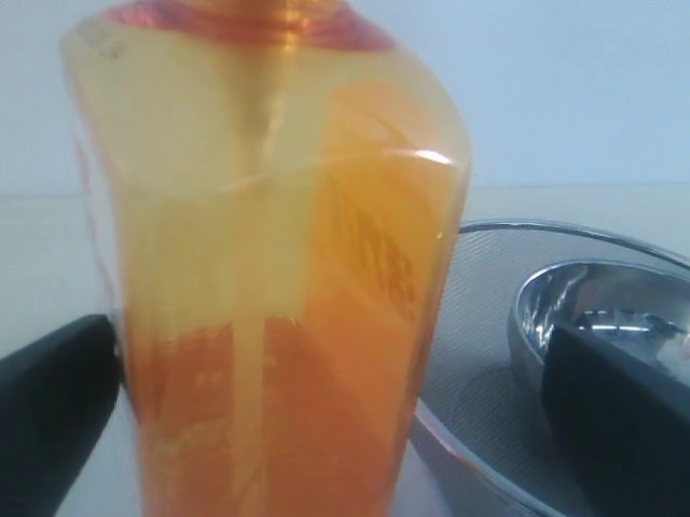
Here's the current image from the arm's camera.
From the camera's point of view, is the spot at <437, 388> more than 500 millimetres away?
no
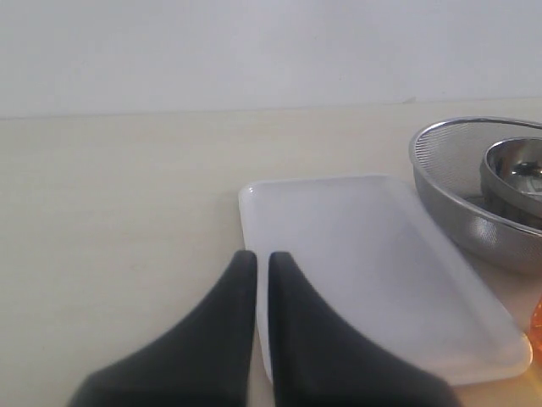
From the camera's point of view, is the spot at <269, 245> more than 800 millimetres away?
no
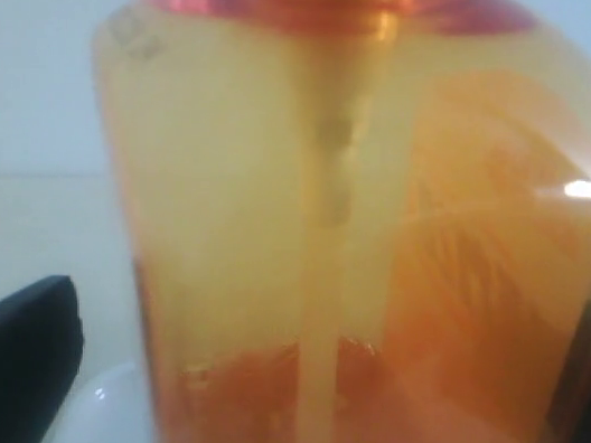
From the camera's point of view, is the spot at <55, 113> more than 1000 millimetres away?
no
